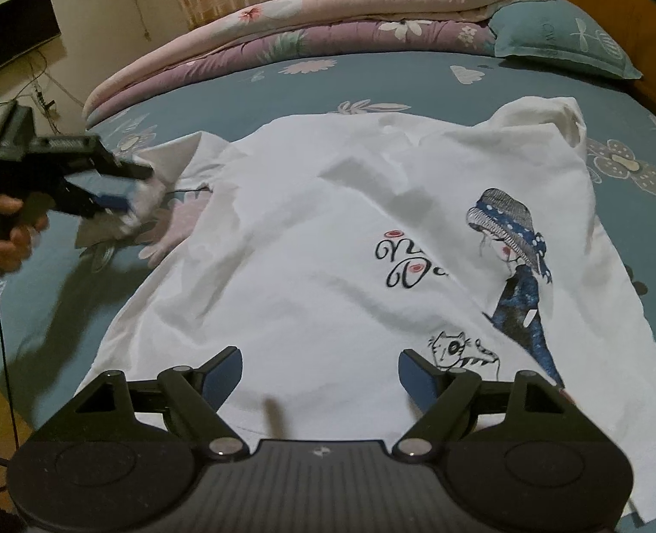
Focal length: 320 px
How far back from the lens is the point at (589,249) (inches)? Roughly 7.0 in.
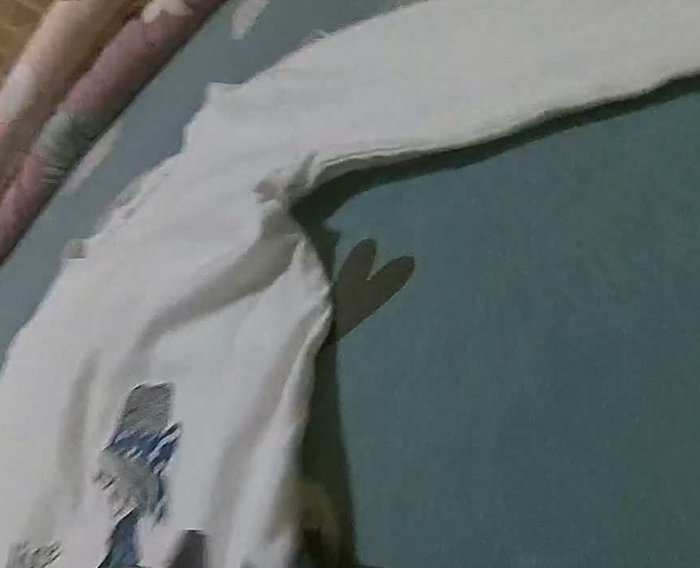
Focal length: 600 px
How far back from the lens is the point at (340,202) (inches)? Roughly 8.5 in.
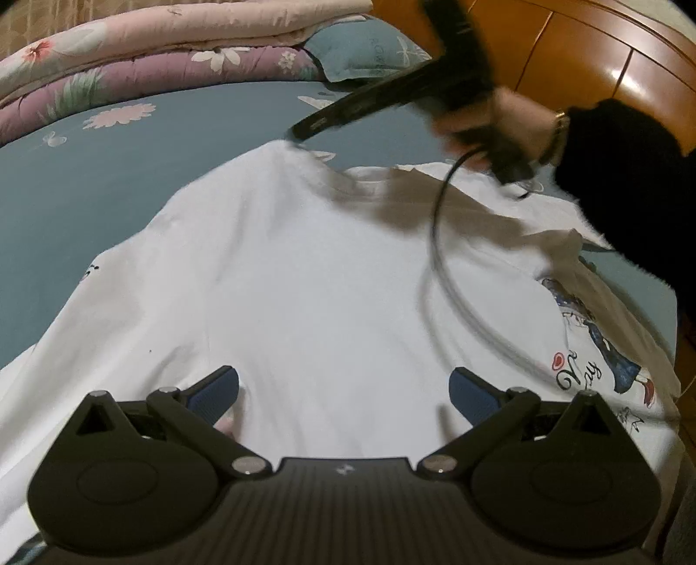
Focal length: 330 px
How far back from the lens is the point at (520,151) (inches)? Roughly 8.9 in.
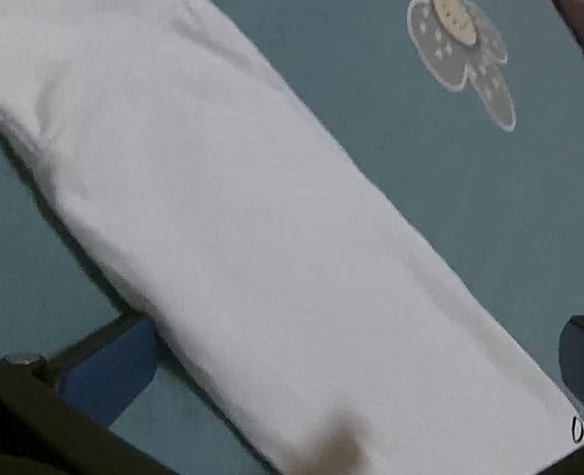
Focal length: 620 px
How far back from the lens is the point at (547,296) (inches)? Roughly 12.2 in.
